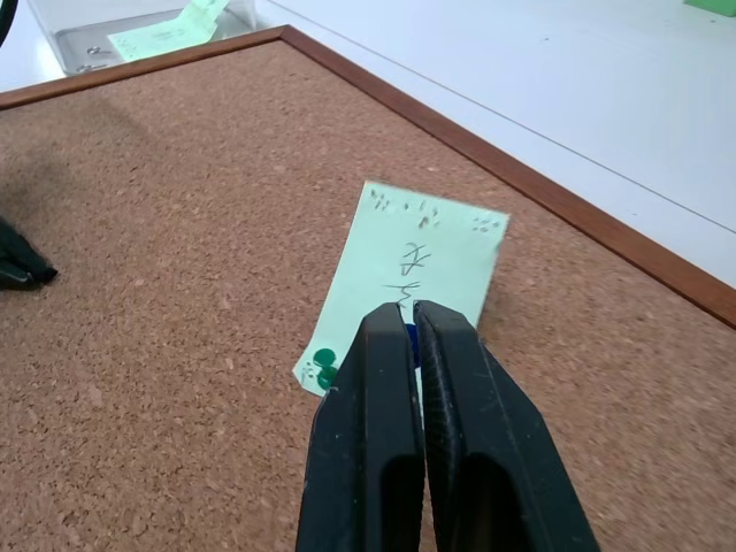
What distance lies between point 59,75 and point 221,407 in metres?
0.305

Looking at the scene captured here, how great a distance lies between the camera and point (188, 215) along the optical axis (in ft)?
0.646

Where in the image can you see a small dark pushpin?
[416, 343]

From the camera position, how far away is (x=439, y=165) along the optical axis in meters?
0.226

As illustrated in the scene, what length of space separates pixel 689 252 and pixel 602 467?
138 mm

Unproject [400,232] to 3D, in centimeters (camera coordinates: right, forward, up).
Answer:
(1.3, 15.4, 1.5)

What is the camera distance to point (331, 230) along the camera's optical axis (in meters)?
0.192

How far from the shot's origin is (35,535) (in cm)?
11.4

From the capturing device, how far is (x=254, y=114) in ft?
0.839

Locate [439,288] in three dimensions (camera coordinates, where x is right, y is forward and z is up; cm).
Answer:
(2.6, 14.8, -0.4)

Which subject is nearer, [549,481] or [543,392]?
[549,481]

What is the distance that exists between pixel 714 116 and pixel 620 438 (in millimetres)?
285

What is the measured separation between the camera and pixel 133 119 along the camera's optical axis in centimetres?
25.1

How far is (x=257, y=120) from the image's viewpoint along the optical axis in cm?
25.2

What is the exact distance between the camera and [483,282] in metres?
0.145

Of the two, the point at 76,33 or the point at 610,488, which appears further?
the point at 76,33

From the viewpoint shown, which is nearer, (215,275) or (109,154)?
(215,275)

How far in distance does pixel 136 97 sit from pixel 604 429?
0.290 m
